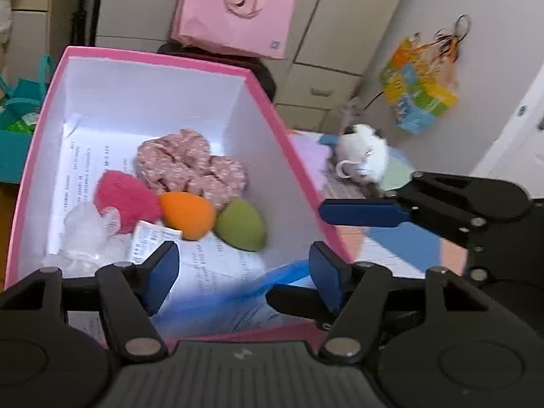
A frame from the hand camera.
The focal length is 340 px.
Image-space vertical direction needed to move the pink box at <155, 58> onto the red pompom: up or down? down
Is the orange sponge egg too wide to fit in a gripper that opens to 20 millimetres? yes
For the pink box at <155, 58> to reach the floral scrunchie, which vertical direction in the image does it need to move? down
